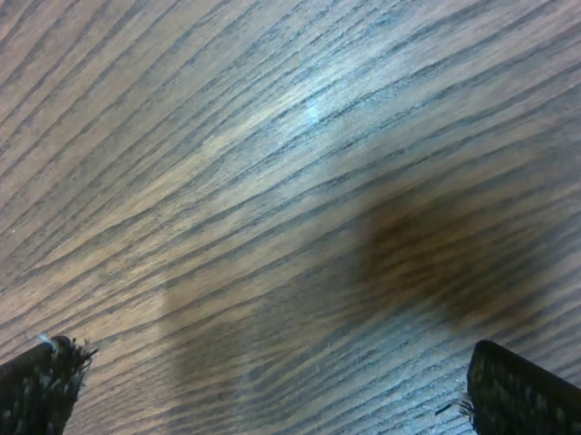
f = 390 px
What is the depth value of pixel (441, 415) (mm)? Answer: 121
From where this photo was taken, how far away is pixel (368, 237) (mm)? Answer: 119
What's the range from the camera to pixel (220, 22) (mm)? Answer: 121
